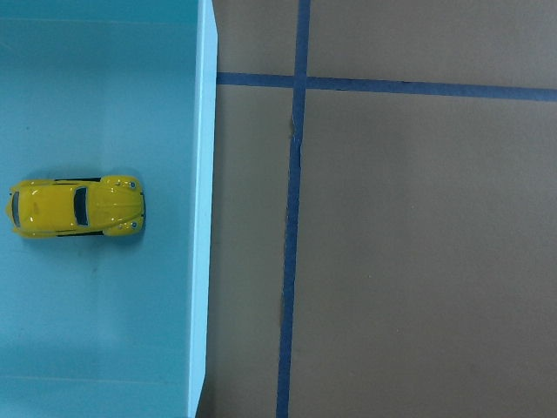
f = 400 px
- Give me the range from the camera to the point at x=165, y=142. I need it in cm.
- 34.0 cm.
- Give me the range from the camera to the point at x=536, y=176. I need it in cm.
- 34.4 cm.
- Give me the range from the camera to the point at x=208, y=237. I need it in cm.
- 32.3 cm.
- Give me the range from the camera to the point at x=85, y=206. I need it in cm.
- 31.1 cm.
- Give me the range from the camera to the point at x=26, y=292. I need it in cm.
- 34.0 cm.
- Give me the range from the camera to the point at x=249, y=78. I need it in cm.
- 34.2 cm.
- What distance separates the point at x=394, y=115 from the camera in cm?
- 34.3 cm.
